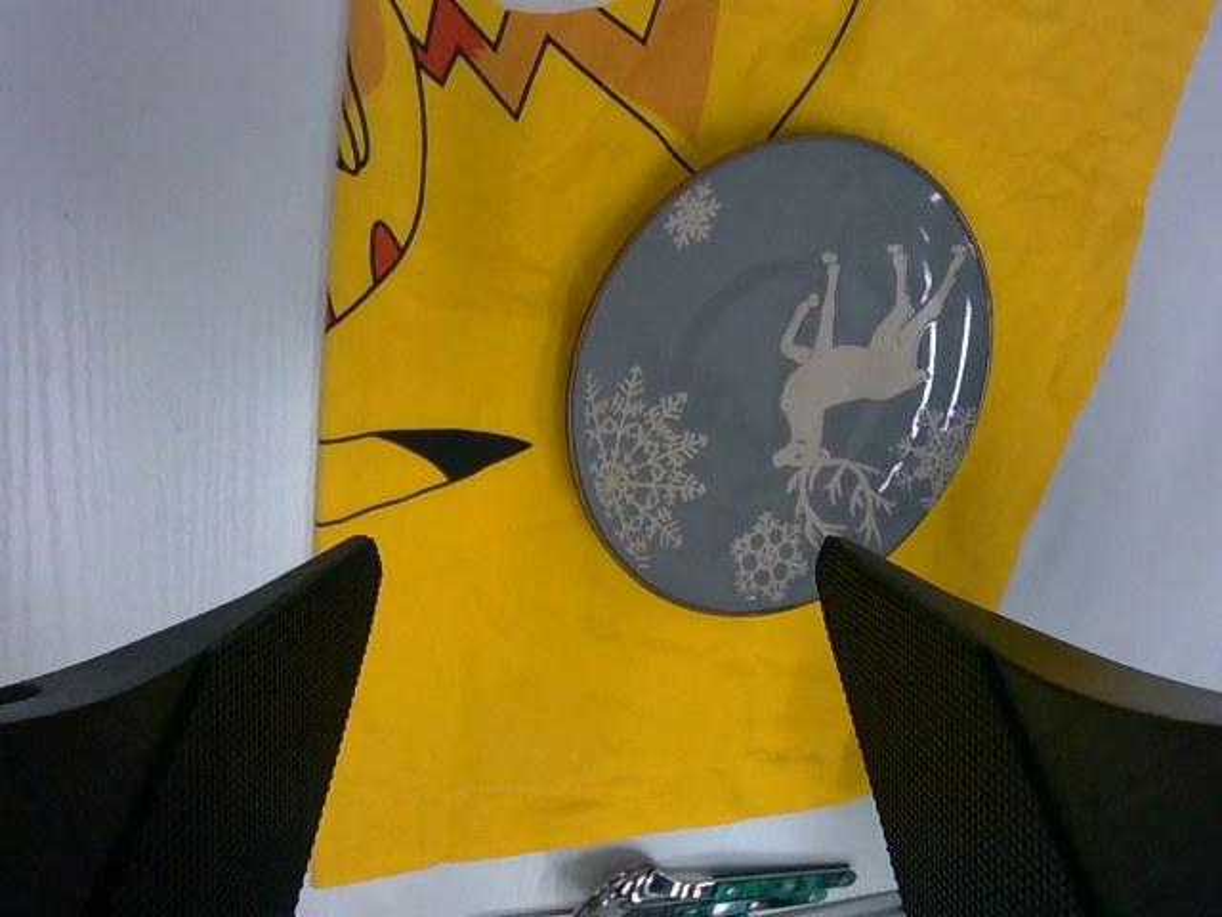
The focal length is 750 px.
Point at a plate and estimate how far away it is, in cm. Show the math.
Position in the image: (778, 383)
Edge pixels: (668, 598), (891, 152)
Span in pixels = sqrt((891 - 668)^2 + (598 - 152)^2) = 499 px
True span ≈ 21.0 cm
Distance from the camera = focal length * true span / span in pixels = 750 * 21.0 / 499 = 31.6 cm
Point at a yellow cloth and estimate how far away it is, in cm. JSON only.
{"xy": [545, 705], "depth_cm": 35.3}
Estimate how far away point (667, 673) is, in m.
0.37
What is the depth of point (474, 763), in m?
0.35
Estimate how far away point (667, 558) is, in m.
0.34
